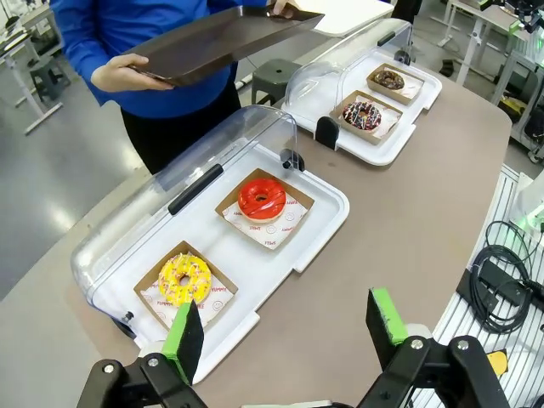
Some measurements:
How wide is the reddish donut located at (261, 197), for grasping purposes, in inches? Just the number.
3.4

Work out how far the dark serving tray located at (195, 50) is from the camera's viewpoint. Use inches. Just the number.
22.9

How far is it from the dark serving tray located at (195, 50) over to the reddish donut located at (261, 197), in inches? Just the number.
13.6

